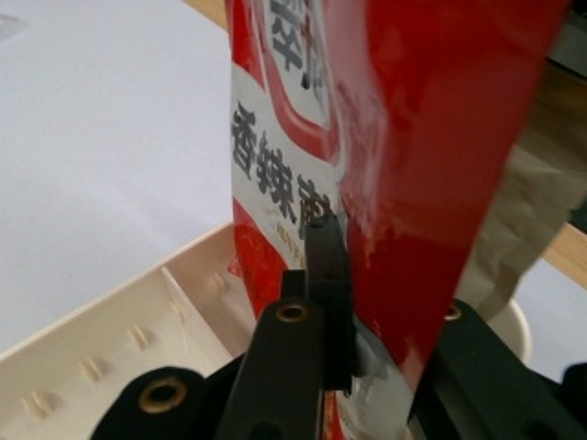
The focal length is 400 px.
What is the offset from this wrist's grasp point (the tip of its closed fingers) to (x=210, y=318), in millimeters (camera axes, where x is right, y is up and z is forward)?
(-61, -50, 119)

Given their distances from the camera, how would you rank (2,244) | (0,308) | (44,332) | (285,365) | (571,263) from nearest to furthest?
(285,365) → (44,332) → (0,308) → (2,244) → (571,263)

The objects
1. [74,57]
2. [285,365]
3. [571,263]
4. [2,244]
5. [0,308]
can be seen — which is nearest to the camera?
[285,365]

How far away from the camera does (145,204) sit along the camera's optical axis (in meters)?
0.280

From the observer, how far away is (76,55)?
36.8 centimetres

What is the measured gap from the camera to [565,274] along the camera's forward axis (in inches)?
11.82

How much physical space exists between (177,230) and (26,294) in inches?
3.58

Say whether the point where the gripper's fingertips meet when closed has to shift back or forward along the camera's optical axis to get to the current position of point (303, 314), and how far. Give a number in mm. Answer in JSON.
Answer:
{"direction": "back", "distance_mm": 39}

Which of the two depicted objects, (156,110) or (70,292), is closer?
(70,292)

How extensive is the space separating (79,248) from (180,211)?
0.215 ft

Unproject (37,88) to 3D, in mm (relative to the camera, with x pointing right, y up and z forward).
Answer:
(-210, 108, 336)

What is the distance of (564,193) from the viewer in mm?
111

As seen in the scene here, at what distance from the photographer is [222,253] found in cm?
22.2

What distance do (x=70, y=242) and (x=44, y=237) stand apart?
1.6 centimetres

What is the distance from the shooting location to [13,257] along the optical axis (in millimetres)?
246

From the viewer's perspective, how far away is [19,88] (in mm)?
333

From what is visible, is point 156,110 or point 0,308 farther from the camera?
point 156,110

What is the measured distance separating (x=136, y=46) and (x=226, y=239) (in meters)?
0.270

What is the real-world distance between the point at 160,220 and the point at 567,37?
151.0 cm

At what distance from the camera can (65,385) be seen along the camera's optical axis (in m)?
0.196

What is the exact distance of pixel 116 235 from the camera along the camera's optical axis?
0.862 ft

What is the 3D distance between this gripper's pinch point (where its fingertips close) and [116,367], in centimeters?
15.9

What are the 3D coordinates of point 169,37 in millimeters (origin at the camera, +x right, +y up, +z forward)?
(-123, 183, 403)

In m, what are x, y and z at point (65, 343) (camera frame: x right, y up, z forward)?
(-0.101, -0.055, 0.181)

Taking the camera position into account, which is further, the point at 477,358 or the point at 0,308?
the point at 0,308

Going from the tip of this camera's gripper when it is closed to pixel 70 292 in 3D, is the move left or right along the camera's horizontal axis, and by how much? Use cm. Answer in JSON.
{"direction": "left", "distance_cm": 14.4}

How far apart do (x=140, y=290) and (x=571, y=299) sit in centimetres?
28.4
